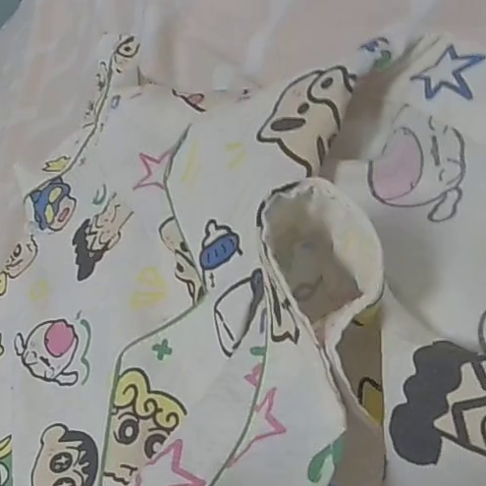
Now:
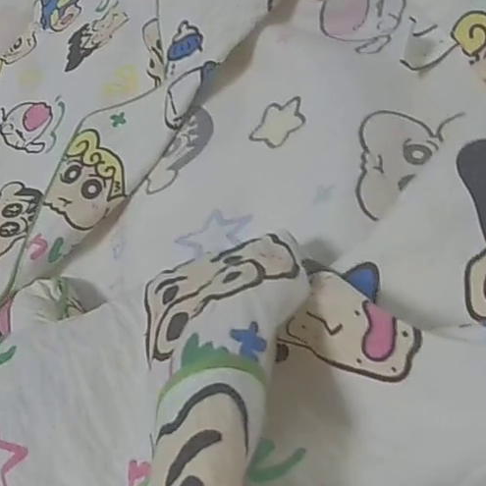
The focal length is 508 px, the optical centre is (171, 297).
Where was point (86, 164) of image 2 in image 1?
[142, 416]
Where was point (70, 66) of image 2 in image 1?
[82, 273]
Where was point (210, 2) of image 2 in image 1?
[236, 193]
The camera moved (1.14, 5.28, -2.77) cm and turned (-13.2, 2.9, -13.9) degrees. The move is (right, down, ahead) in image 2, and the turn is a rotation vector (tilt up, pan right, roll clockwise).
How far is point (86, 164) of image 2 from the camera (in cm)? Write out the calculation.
Same point in image 1: (142, 416)
Lens distortion: small
Without the rotation = (142, 416) rotated by (13.2, -2.9, 13.9) degrees = (104, 285)
Shift in y = 285 - 164 = 121 px
Pixels from centre = 285 - 297 = -12 px
Depth = (focal length * move down - pixels from centre * move ahead) / shift = (508 * 5.28 - (-12) * (-2.77)) / 121 = (2682.24 - 33.24) / 121 = 2649 / 121 = 21.9 cm
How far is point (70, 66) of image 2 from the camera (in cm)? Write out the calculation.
Same point in image 1: (82, 273)
Lens distortion: too large to triangulate
Estimated depth ~ 29.1 cm
